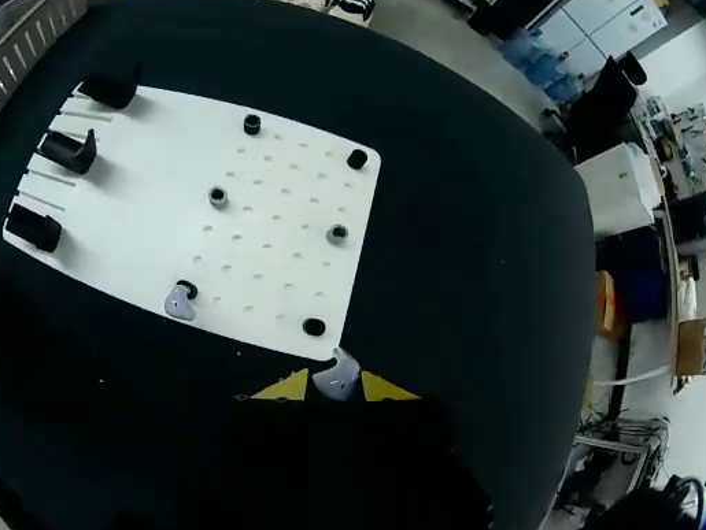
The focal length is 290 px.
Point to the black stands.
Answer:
[66, 152]

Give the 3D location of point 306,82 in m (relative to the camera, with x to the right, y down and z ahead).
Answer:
(-0.039, -0.160, 0.215)

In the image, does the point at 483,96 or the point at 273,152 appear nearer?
the point at 273,152

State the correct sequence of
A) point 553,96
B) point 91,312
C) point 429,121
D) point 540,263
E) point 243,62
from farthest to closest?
1. point 553,96
2. point 540,263
3. point 429,121
4. point 243,62
5. point 91,312

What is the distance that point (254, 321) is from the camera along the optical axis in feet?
0.543

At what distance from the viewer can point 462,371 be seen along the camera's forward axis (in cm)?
21.6

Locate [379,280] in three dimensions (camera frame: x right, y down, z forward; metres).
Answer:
(0.018, 0.011, 0.204)

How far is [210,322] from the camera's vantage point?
6.18 inches

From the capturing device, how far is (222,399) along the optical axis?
15.7 cm

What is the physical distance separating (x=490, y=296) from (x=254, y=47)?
320 millimetres

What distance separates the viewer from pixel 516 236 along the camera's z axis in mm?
264

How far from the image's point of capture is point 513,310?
24.6cm

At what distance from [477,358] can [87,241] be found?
315 mm

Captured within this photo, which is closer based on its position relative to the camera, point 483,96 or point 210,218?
point 210,218

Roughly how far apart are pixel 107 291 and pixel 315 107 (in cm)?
21.0

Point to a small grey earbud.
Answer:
[333,375]

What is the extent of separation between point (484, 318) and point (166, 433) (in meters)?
0.264

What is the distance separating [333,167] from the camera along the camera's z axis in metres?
0.198

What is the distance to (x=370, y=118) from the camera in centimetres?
22.9
